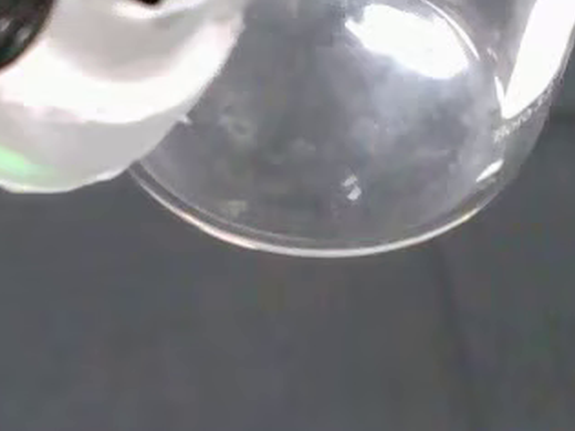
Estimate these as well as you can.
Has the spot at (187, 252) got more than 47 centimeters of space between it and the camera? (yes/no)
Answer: no
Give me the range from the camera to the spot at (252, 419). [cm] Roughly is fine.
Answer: 28
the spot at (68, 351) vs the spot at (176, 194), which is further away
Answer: spot at (176, 194)
